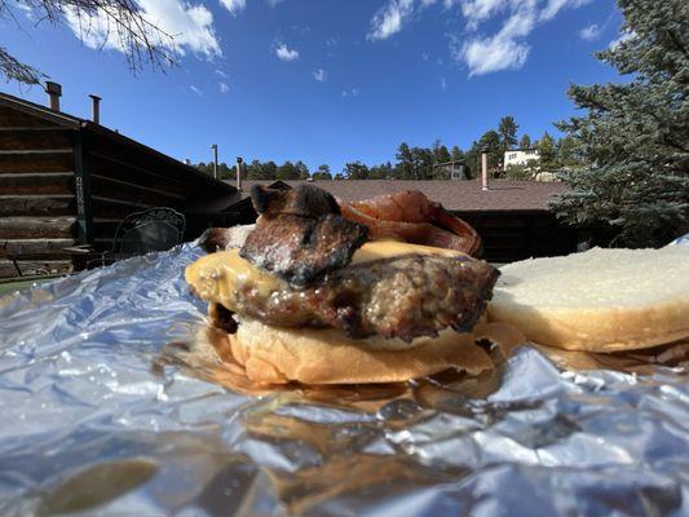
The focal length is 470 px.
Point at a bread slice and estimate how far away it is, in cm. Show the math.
Pixel: (358, 356)
Endpoints: (224, 358), (521, 340)
Size in the image = sqrt((521 - 224)^2 + (358 - 340)^2) = 298 px
Physical size: about 10.3 cm
Depth = focal length * physical size / size in the image = 470 * 10.3 / 298 = 16.2 cm
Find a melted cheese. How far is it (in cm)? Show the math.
Pixel: (247, 274)
Endpoints: (188, 282), (459, 251)
Size in the image = sqrt((459 - 188)^2 + (282 - 251)^2) = 273 px
Physical size: about 9.9 cm
Depth = focal length * physical size / size in the image = 470 * 9.9 / 273 = 17.0 cm
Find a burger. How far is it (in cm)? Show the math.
Pixel: (345, 290)
Endpoints: (185, 277), (487, 297)
Size in the image = sqrt((487 - 185)^2 + (297 - 277)^2) = 303 px
Physical size: about 10.3 cm
Depth = focal length * physical size / size in the image = 470 * 10.3 / 303 = 16.0 cm
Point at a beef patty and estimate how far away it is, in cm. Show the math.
Pixel: (379, 296)
Endpoints: (216, 312), (493, 286)
Size in the image = sqrt((493 - 216)^2 + (312 - 286)^2) = 278 px
Physical size: about 9.0 cm
Depth = focal length * physical size / size in the image = 470 * 9.0 / 278 = 15.2 cm
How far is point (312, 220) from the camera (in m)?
0.16
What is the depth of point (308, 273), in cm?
14.8
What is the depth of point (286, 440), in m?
0.14
